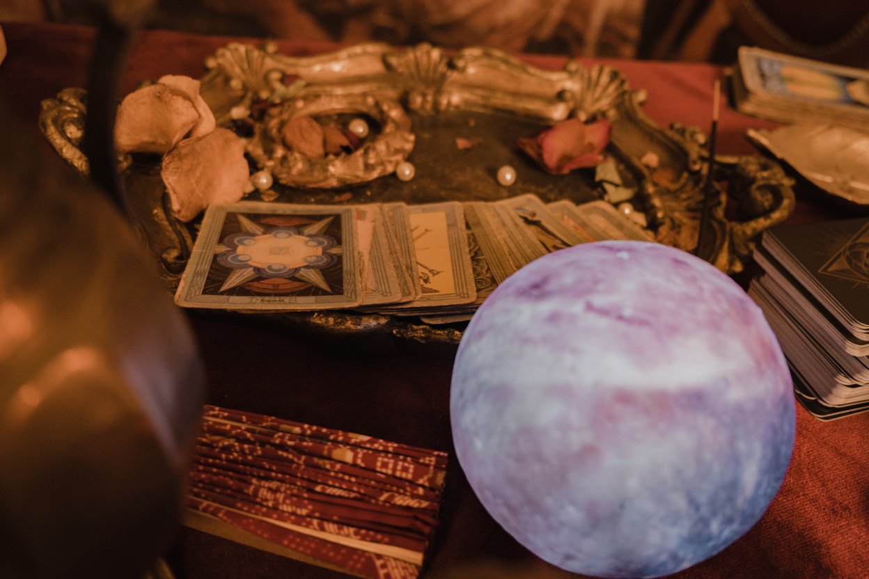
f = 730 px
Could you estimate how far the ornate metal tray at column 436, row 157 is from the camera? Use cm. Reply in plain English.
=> About 36.2 centimetres.
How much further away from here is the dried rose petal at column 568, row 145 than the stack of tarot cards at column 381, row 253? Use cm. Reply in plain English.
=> Estimated 5.8 centimetres.
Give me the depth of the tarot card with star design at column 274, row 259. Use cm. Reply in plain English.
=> Its depth is about 29.2 centimetres.
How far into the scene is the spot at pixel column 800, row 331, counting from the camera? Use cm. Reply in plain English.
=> That's 28.1 centimetres.
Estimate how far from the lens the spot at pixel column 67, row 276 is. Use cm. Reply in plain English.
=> 14.6 centimetres from the camera.
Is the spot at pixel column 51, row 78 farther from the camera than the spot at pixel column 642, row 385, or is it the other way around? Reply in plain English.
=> The farther one is the spot at pixel column 51, row 78.
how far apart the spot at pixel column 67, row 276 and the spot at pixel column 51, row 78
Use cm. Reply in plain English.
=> Approximately 32.7 centimetres.
